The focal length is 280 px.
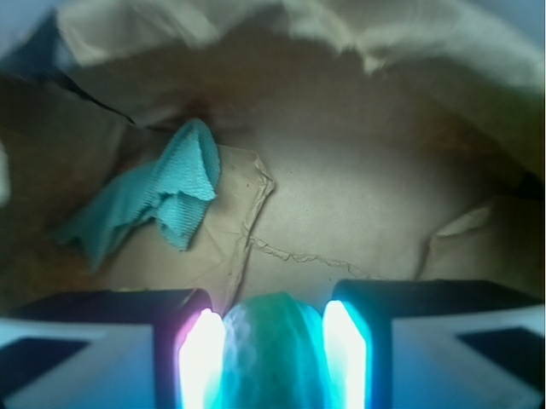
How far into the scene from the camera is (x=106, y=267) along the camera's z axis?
0.623ft

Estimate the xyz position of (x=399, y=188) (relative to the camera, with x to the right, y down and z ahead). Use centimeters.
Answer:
(8.5, -1.2, 16.7)

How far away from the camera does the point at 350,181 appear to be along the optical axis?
0.174 metres

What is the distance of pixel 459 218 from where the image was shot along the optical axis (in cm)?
16.2

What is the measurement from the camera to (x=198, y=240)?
18.7cm

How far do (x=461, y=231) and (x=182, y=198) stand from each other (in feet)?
0.560

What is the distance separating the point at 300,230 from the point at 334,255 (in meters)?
0.026

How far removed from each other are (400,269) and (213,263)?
11.4cm

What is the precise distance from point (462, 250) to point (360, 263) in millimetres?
60

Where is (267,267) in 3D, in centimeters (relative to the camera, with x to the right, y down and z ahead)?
(0.5, 3.7, 17.6)

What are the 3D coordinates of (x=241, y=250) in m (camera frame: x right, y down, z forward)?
(-0.012, 0.027, 0.180)

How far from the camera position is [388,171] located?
6.71 inches

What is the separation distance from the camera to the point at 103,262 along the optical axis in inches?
7.49

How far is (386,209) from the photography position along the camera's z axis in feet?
0.548

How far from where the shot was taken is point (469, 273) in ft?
0.508

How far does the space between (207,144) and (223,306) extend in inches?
3.96

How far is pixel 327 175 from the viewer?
0.178 metres

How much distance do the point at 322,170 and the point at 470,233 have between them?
95 millimetres
